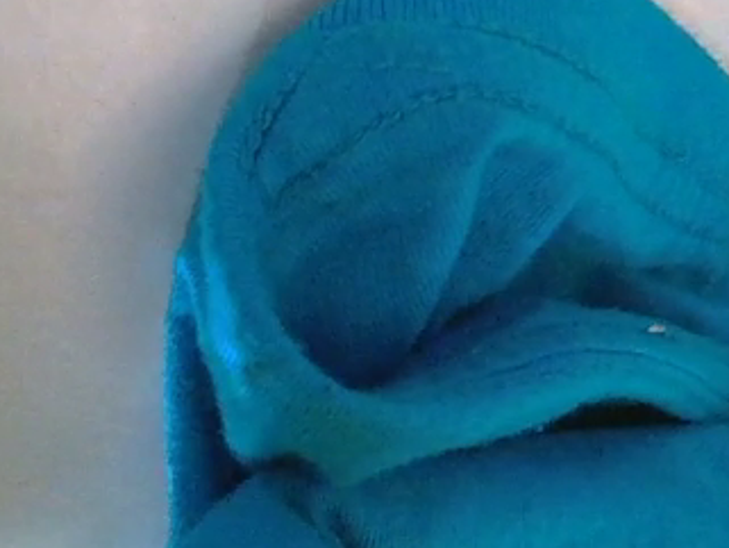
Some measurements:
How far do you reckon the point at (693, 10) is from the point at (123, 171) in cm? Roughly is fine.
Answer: 8 cm.
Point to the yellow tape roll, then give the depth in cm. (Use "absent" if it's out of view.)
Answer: absent
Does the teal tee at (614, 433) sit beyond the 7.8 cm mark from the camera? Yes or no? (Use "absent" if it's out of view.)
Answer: Yes.
